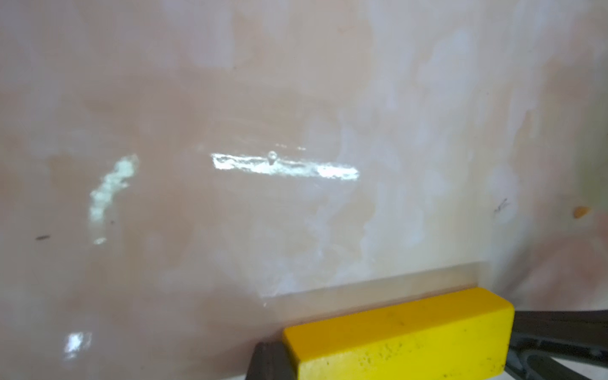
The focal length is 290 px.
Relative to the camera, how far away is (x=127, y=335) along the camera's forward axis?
0.245ft

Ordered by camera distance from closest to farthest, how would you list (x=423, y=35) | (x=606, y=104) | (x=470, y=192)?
(x=423, y=35) < (x=470, y=192) < (x=606, y=104)

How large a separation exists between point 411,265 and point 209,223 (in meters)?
0.077

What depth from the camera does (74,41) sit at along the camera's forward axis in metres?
0.059

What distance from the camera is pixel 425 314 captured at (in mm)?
109

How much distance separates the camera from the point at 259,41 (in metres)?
0.075

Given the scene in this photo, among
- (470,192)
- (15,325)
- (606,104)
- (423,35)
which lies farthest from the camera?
(606,104)

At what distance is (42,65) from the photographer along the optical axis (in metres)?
0.057

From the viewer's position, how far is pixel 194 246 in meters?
0.078

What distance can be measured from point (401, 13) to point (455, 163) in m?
0.052

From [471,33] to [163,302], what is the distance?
0.126m

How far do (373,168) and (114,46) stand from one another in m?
0.079

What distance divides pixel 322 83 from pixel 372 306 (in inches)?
3.00

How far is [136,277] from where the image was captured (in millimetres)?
73

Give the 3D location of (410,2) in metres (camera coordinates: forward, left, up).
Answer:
(0.092, -0.032, 0.053)

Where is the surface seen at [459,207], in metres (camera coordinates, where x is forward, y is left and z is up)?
(0.117, -0.058, -0.007)

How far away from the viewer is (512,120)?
0.119 meters

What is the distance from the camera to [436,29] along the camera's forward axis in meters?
0.097

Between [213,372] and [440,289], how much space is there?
0.091 m

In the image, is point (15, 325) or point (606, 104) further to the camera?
point (606, 104)

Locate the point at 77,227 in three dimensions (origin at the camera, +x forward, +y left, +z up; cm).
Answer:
(6.5, 5.7, -0.9)

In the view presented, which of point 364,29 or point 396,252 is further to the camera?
point 396,252

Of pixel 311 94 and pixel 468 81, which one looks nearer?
pixel 311 94
